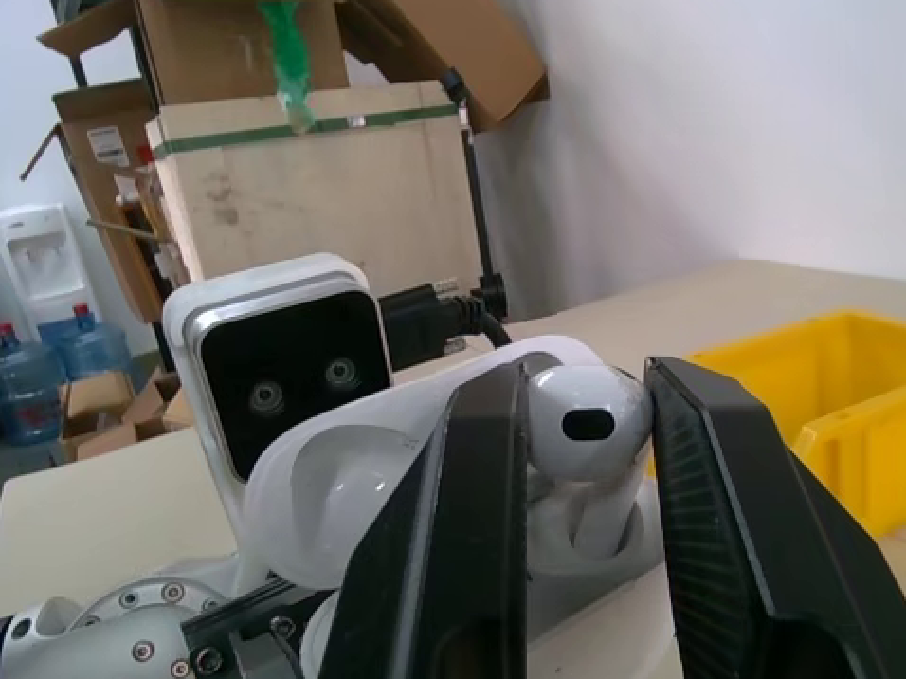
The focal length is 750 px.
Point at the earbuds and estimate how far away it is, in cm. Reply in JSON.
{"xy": [588, 423], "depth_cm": 9.1}
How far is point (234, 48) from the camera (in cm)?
92.0
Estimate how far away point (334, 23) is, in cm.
97.4
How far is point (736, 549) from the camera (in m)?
0.062
